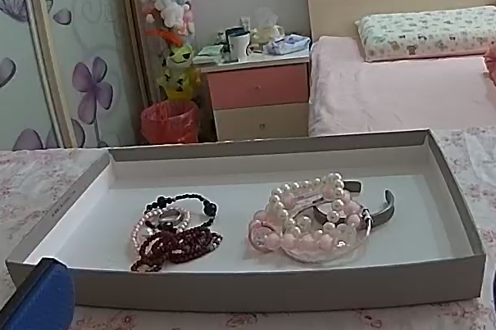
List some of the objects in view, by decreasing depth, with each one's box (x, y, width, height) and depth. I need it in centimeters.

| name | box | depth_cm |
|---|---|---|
| pink and white nightstand | [199, 50, 112, 91] | 216.8 |
| red trash bin | [141, 101, 59, 43] | 212.6 |
| pearl bracelet | [248, 173, 125, 90] | 39.2 |
| gray shallow box | [7, 131, 478, 182] | 33.8 |

